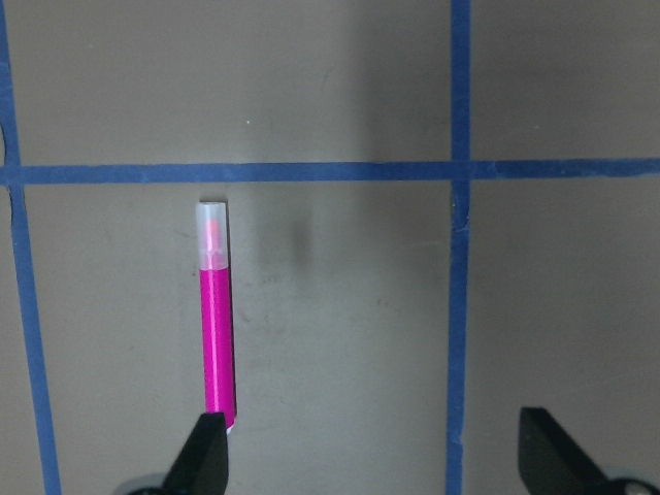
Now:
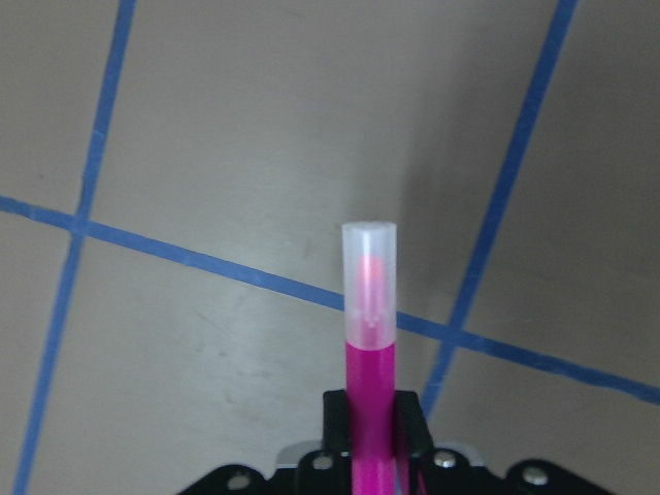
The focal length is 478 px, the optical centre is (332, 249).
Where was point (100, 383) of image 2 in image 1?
[93, 348]
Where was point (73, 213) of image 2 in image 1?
[3, 164]
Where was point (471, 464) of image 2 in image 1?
on the gripper
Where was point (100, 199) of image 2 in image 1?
[27, 138]
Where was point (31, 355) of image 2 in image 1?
[7, 341]
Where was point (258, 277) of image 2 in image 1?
[229, 172]
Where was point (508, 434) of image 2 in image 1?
[553, 262]
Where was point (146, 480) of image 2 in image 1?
[178, 440]
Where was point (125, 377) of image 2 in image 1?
[118, 333]
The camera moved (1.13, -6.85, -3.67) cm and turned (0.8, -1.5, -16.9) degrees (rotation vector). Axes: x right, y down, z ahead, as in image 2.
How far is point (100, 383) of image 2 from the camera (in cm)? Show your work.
In image 1: (93, 348)
Lens distortion: small
Corrected for the turn = (93, 348) rotated by (-0.8, 1.5, 16.9) degrees = (89, 282)
Parallax in y = 282 - 383 = -101 px
Pixels from centre = 282 - 249 = 33 px
Depth = (focal length * move down - pixels from centre * move ahead) / parallax = (478 * (-6.85) - 33 * (-3.67)) / (-101) = (-3274.3 - (-121.11)) / (-101) = -3153.19 / (-101) = 31.2 cm
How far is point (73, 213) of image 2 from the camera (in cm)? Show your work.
In image 1: (3, 164)
Lens distortion: small
Corrected for the turn = (3, 164) rotated by (-0.8, 1.5, 16.9) degrees = (59, 84)
Parallax in y = 84 - 213 = -129 px
Pixels from centre = 84 - 249 = -165 px
Depth = (focal length * move down - pixels from centre * move ahead) / parallax = (478 * (-6.85) - (-165) * (-3.67)) / (-129) = (-3274.3 - 605.55) / (-129) = -3879.85 / (-129) = 30.1 cm
